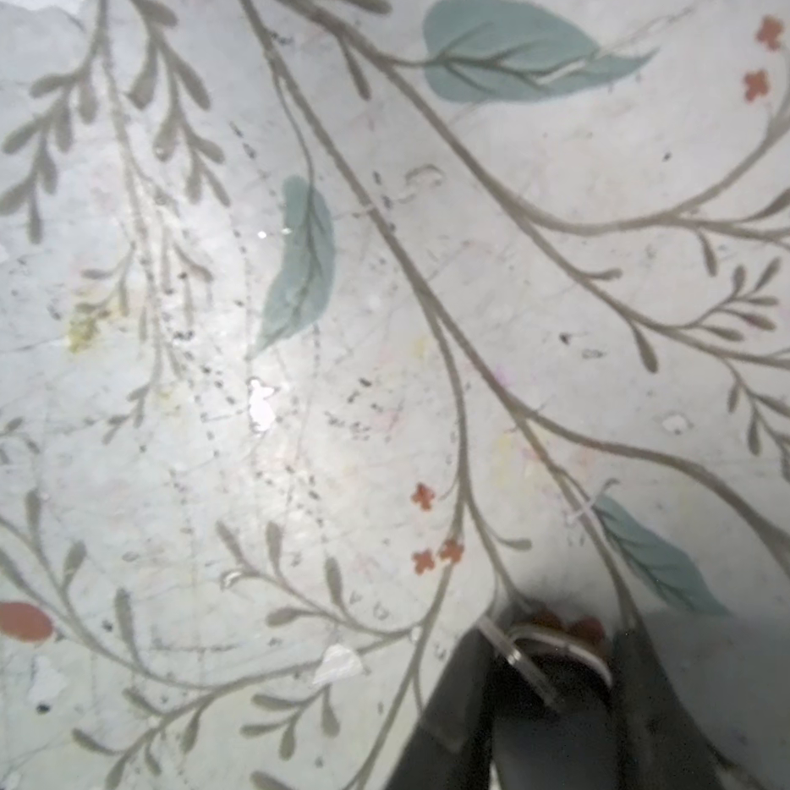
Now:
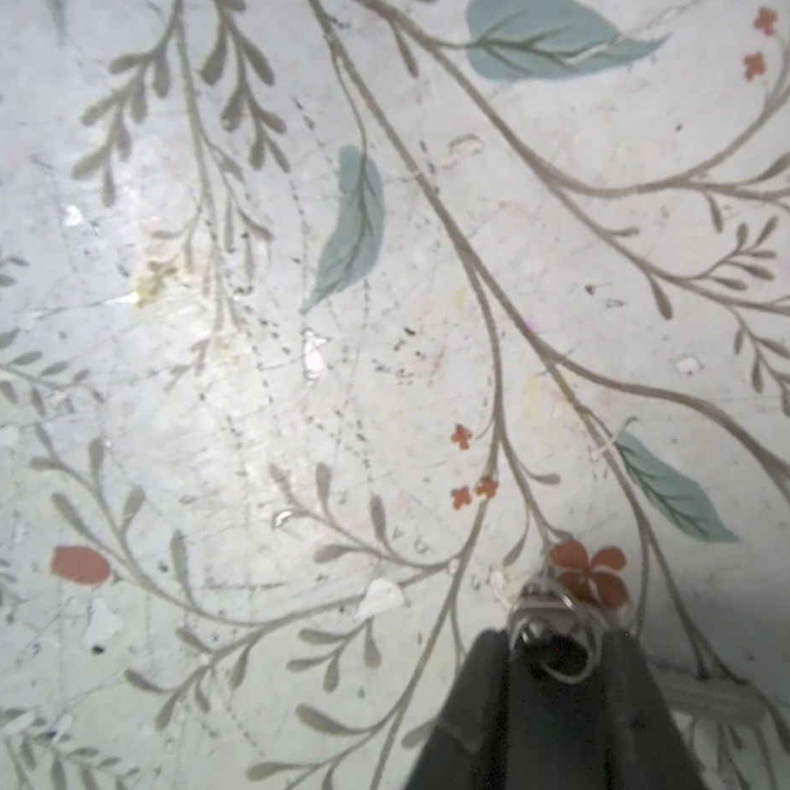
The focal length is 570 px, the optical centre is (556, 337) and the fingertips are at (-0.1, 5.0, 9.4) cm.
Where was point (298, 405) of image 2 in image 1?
[246, 460]
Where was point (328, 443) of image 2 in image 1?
[279, 500]
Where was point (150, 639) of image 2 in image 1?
[97, 699]
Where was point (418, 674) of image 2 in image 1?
[379, 744]
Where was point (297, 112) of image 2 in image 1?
[236, 140]
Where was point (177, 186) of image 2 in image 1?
[108, 221]
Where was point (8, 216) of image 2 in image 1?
out of view
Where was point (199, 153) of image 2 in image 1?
[130, 185]
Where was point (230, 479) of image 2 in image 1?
[175, 536]
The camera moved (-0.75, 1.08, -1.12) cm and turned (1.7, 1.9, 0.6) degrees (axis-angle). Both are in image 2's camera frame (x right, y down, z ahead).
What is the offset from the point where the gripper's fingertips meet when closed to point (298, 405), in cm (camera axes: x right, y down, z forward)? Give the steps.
Match in image 1: (246, 460)
Lens distortion: small
Corrected for the turn = (246, 460) rotated by (-1.7, -1.9, -0.6) degrees = (220, 484)
Disparity in y = 484 - 405 = 79 px
Pixels from centre = 484 - 337 = 147 px
Depth = (focal length * move down - pixels from centre * move ahead) / disparity = (570 * 1.08 - 147 * (-1.12)) / 79 = (615.6 - (-164.64)) / 79 = 780.24 / 79 = 9.9 cm
Right of the camera = (x - centre x) * depth / focal length = (298 - 556) * 9.9 / 570 = -4.5 cm
Down from the camera = (y - centre y) * depth / focal length = (405 - 337) * 9.9 / 570 = 1.2 cm
From the fingertips = (right, down, depth) - fingertips = (-4.5, 1.2, 9.9) - (-0.1, 5.0, 9.4) = (-4.4, -3.8, 0.5) cm
If I closed now, would that point be between the fingertips? no
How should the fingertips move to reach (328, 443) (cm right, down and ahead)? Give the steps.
Match in image 1: (279, 500)
Lens distortion: small
Corrected for the turn = (279, 500) rotated by (-1.7, -1.9, -0.6) degrees = (254, 524)
Disparity in y = 524 - 443 = 81 px
Pixels from centre = 524 - 337 = 187 px
Depth = (focal length * move down - pixels from centre * move ahead) / disparity = (570 * 1.08 - 187 * (-1.12)) / 81 = (615.6 - (-209.44)) / 81 = 825.04 / 81 = 10.2 cm
Right of the camera = (x - centre x) * depth / focal length = (328 - 556) * 10.2 / 570 = -4.1 cm
Down from the camera = (y - centre y) * depth / focal length = (443 - 337) * 10.2 / 570 = 1.9 cm
From the fingertips = (right, down, depth) - fingertips = (-4.1, 1.9, 10.2) - (-0.1, 5.0, 9.4) = (-4.0, -3.1, 0.8) cm
If I closed now, would that point be between the fingertips? no
